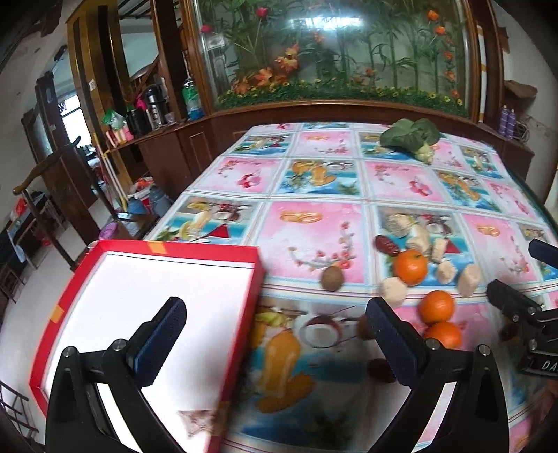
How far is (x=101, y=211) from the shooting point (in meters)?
2.260

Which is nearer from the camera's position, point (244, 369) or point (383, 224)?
point (244, 369)

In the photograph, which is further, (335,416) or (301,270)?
(301,270)

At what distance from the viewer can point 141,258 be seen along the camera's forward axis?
0.239m

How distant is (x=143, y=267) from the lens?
0.227 metres

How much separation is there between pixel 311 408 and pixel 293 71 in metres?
1.423

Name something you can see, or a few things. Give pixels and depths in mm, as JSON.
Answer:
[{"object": "red box", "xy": [251, 299], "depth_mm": 161}, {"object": "green leafy vegetable", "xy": [412, 138], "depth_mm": 348}, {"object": "dark red date", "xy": [386, 245], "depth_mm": 207}, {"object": "small brown fruit", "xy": [331, 277], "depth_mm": 184}]

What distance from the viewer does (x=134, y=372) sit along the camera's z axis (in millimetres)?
53

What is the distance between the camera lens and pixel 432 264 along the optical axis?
19.0 centimetres

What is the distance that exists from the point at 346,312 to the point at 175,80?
5.468ft

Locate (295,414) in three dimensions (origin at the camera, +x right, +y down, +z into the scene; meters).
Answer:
(0.014, 0.129, 0.115)

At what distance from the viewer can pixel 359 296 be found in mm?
184

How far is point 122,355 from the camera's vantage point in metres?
0.055

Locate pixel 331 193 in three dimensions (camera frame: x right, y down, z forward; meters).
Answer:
(0.081, -0.063, 0.308)

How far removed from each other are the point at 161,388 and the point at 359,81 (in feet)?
4.825

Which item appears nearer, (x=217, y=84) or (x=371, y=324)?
(x=371, y=324)

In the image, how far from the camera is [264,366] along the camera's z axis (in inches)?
5.84

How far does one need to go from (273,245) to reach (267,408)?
6.77 inches
